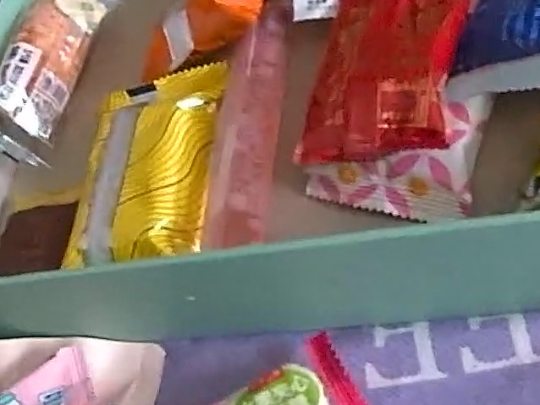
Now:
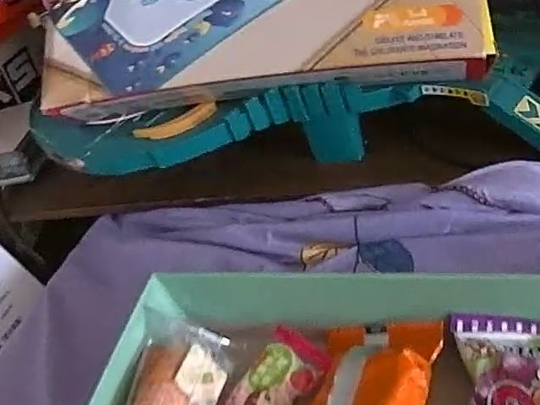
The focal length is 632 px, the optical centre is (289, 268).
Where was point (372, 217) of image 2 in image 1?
out of view
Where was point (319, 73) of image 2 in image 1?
out of view
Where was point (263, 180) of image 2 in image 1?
out of view
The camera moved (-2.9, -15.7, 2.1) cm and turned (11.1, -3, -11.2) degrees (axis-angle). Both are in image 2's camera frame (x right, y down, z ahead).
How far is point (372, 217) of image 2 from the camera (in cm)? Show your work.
Match in image 1: out of view, so can't triangulate
Depth by eye ≈ 38.1 cm
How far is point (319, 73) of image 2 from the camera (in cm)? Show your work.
Match in image 1: out of view, so can't triangulate
Depth by eye ≈ 38.2 cm
